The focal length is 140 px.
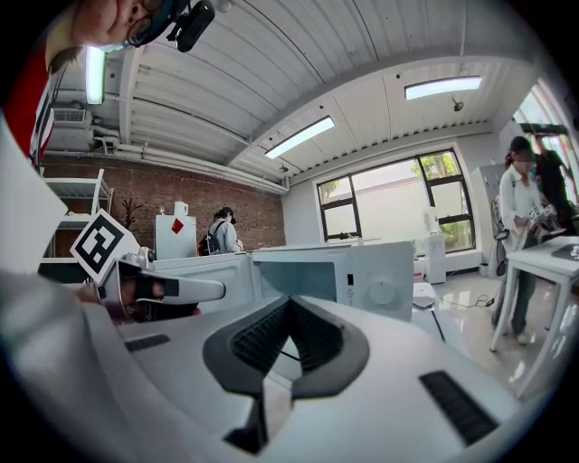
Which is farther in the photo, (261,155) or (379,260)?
(261,155)

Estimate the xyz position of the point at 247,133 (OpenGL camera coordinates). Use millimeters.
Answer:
(-674, 1538, -1883)

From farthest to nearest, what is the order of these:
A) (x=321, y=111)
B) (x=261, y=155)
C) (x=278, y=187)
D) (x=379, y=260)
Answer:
1. (x=278, y=187)
2. (x=261, y=155)
3. (x=321, y=111)
4. (x=379, y=260)

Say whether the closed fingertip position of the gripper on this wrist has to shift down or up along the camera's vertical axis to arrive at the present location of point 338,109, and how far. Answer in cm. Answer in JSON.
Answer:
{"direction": "up", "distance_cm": 175.4}

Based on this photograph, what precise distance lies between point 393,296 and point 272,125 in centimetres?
214.2

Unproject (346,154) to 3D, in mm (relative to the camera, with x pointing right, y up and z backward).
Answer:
(1263, 1658, -2680)

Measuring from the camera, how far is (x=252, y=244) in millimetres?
2998

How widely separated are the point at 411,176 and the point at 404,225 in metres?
1.03

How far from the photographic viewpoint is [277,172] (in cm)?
327.9

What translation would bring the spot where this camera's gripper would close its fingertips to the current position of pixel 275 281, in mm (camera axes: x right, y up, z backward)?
(-44, -145, -378)

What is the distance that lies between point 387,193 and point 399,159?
81.1cm

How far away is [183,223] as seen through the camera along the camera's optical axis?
57.12 inches

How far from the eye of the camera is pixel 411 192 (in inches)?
85.47

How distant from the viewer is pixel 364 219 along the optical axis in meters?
2.78

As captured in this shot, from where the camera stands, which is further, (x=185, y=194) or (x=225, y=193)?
(x=225, y=193)

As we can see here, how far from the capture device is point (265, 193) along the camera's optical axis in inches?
138.66

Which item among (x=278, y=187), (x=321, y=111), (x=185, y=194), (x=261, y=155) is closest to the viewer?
(x=321, y=111)

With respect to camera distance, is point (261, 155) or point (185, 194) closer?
point (185, 194)

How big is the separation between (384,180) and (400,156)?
2.026ft

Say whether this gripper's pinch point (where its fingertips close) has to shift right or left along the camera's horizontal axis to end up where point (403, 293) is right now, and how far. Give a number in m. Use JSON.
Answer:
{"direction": "right", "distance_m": 0.164}

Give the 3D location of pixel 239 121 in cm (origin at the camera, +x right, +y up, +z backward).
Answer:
(-72.7, 155.9, -161.5)

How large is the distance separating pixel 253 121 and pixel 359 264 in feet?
7.49

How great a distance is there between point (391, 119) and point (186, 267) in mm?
3027

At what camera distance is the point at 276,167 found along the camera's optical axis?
3054mm

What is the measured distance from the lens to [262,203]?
341.4cm

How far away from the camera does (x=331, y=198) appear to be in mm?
3280

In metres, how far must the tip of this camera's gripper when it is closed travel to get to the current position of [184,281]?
0.10
